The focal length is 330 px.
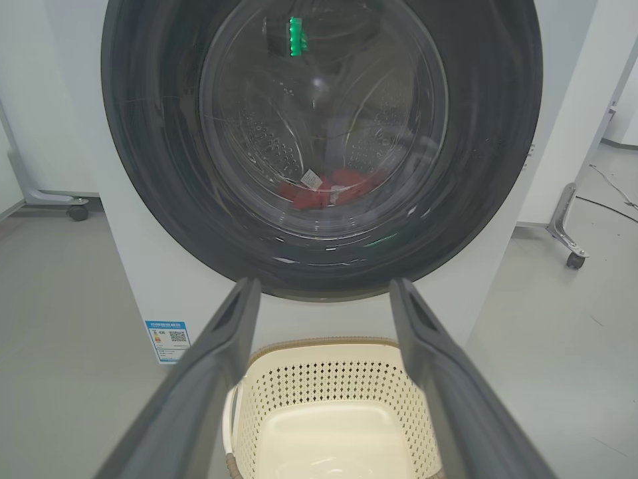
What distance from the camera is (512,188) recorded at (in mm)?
426

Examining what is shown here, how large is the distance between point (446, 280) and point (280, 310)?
0.266 m

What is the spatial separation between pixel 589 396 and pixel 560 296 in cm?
33.0

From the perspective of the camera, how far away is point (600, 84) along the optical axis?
852 millimetres

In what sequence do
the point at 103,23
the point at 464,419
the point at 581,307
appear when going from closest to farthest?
the point at 464,419 < the point at 103,23 < the point at 581,307

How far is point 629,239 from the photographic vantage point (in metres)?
1.178

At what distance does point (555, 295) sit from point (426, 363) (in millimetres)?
1007

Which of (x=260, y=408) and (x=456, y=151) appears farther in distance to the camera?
(x=260, y=408)

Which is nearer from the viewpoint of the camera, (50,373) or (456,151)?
(456,151)

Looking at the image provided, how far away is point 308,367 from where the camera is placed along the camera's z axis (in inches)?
20.57

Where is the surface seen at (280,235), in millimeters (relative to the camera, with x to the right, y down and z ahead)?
(-53, -5, 458)

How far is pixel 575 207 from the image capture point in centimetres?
140.1

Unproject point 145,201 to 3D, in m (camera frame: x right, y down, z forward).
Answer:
(-0.216, -0.046, 0.409)

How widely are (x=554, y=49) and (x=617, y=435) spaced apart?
25.15 inches

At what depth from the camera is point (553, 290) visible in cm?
87.9

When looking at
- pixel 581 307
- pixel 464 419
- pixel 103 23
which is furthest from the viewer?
pixel 581 307

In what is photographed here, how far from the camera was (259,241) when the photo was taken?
1.477 feet

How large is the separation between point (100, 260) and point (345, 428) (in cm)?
73.2

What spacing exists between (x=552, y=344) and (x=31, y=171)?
1.473m

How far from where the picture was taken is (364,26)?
360 mm

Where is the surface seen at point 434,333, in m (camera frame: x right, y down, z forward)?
(0.028, 0.023, 0.078)

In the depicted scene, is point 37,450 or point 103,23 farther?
point 37,450

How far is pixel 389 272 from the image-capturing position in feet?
1.462
